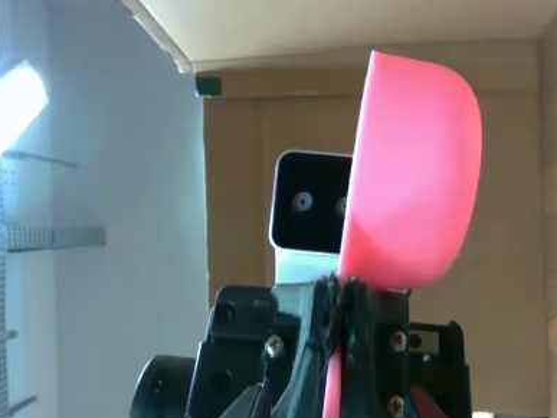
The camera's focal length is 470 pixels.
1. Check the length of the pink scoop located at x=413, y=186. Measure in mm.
63 millimetres
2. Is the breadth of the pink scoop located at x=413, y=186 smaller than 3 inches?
Yes
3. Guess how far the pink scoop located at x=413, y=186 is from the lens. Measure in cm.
11.8 centimetres
